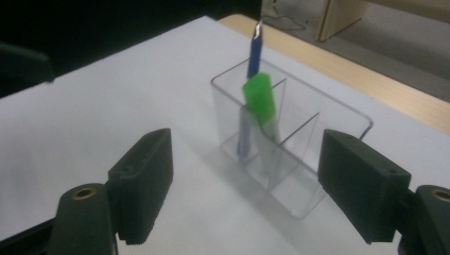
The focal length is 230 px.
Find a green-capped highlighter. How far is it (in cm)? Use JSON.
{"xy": [257, 88], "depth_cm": 17.5}
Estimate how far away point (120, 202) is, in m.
0.07
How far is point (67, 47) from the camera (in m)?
0.70
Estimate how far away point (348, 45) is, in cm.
164.0
